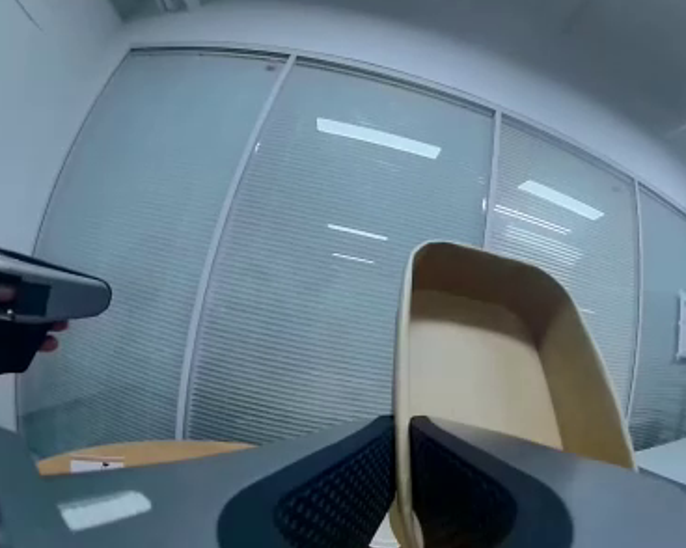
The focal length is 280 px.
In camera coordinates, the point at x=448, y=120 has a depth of 117.4 centimeters.
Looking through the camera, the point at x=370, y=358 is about 101.9 centimeters away.
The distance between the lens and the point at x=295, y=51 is 123.0 centimeters.
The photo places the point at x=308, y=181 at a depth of 113.6 centimeters.
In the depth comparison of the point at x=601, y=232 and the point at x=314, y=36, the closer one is the point at x=601, y=232.
